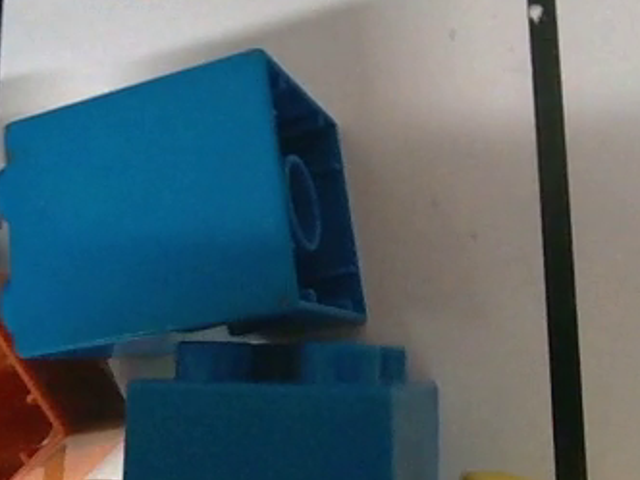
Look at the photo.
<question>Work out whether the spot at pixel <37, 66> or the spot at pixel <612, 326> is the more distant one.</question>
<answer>the spot at pixel <37, 66></answer>
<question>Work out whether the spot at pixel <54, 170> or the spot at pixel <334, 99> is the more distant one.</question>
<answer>the spot at pixel <334, 99></answer>
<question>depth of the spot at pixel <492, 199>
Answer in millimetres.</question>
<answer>110 mm</answer>
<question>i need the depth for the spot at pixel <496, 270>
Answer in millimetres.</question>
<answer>108 mm</answer>
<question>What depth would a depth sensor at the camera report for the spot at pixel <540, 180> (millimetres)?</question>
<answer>108 mm</answer>
